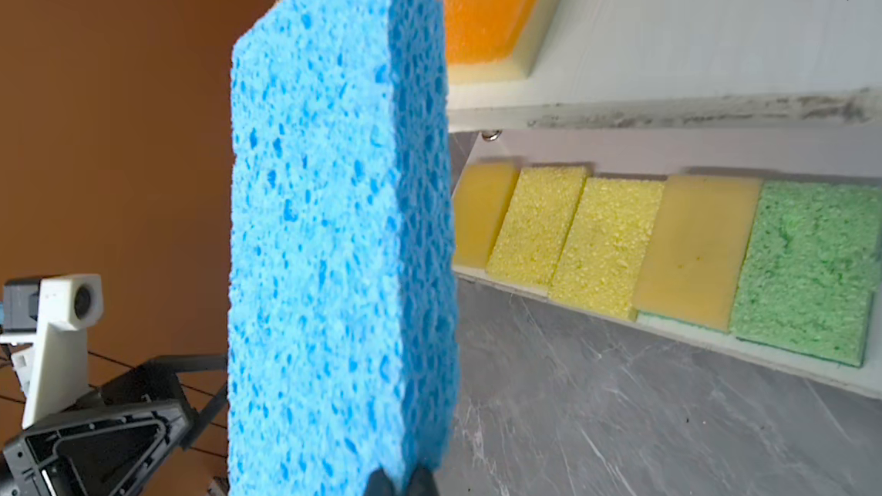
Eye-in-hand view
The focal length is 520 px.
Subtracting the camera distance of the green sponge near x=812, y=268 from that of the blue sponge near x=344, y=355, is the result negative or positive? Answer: negative
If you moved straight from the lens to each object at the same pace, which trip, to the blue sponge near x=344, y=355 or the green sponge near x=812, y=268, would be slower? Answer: the green sponge
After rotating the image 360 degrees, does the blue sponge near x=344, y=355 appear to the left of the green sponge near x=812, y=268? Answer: yes
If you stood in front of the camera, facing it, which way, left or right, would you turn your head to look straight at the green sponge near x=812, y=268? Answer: left
